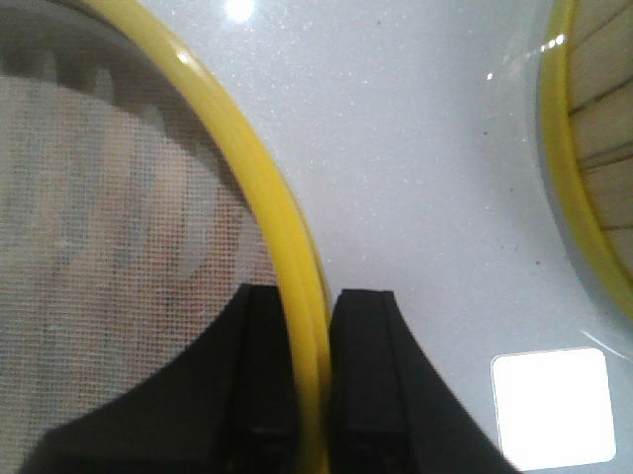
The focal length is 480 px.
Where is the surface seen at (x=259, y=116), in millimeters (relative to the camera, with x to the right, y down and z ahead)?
(-20, -34, 168)

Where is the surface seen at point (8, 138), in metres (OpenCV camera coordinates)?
(-0.099, -0.025, 0.157)

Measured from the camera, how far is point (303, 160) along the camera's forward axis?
166 mm

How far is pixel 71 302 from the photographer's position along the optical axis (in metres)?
0.154

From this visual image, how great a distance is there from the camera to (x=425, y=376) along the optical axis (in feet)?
0.278

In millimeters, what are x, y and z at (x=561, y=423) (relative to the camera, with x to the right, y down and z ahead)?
(79, 67, 158)

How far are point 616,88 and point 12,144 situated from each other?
0.177 m

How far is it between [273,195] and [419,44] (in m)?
0.097

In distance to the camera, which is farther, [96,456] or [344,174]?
[344,174]

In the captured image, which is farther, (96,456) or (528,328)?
(528,328)

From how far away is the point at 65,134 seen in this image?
15.8 cm

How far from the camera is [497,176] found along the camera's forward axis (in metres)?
0.164

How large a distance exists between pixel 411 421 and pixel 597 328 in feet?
0.381

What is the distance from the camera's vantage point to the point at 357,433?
7.2 cm

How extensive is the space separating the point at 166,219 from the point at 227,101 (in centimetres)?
6.4

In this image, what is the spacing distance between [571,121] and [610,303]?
2.43 inches

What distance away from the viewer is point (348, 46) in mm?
169

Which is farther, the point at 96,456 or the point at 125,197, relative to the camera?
the point at 125,197

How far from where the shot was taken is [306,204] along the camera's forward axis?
165 mm

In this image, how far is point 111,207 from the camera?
156 mm

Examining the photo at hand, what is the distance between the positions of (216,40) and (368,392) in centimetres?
13.5
